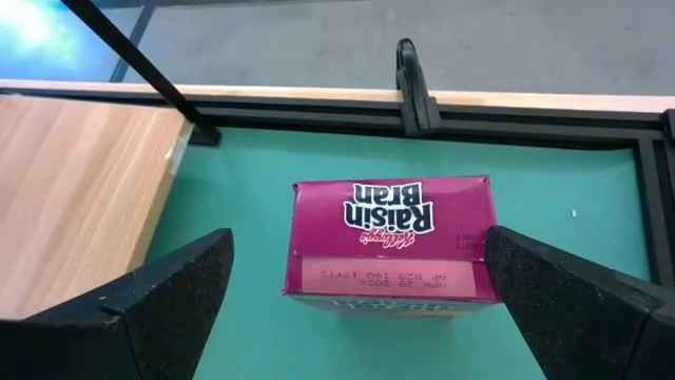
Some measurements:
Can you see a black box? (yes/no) No
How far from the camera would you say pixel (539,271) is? Roughly 83 millimetres.
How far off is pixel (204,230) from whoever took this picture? 260 millimetres, roughly.
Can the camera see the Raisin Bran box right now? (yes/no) Yes
